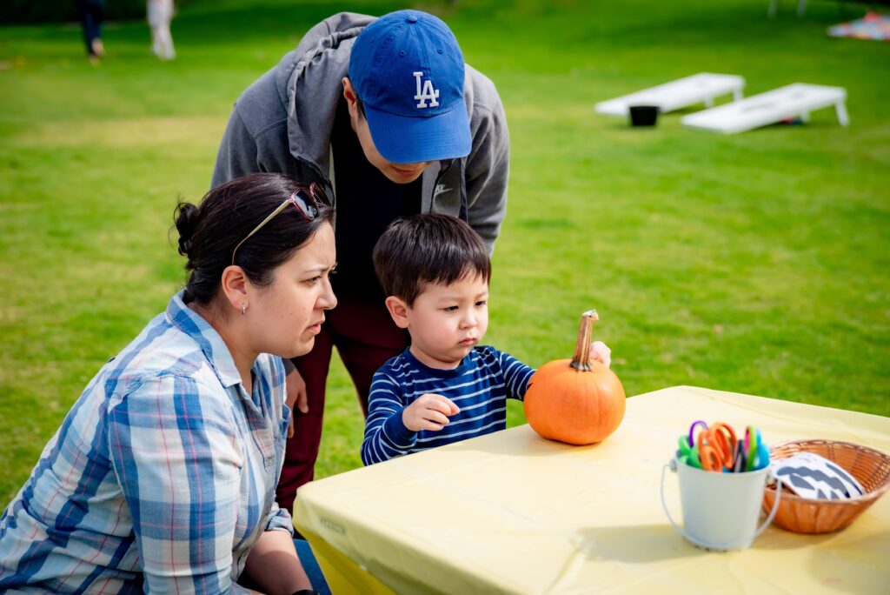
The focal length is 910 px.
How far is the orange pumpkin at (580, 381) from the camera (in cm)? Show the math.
Edge pixels: (586, 311), (586, 445)
Actual span across the line of sight ≈ 33.0 cm
Span in the image = 445 - 311 = 134 px
Depth = focal length * actual span / span in the image = 910 * 33.0 / 134 = 224.1 cm
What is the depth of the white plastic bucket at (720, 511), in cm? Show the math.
Edge pixels: (660, 499), (781, 499)
Actual span across the line of sight ≈ 22.1 cm
Span in the image = 781 - 660 = 121 px
Depth = focal length * actual span / span in the image = 910 * 22.1 / 121 = 166.2 cm
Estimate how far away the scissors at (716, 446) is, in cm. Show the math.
Edge pixels: (716, 422), (716, 472)
Actual span across the line of sight ≈ 9.1 cm
Span in the image = 472 - 422 = 50 px
Depth = focal length * actual span / span in the image = 910 * 9.1 / 50 = 165.6 cm
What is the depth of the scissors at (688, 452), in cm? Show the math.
Edge pixels: (684, 435), (692, 467)
Actual span across the line of sight ≈ 6.1 cm
Span in the image = sqrt((692 - 684)^2 + (467 - 435)^2) = 33 px
Depth = focal length * actual span / span in the image = 910 * 6.1 / 33 = 168.2 cm
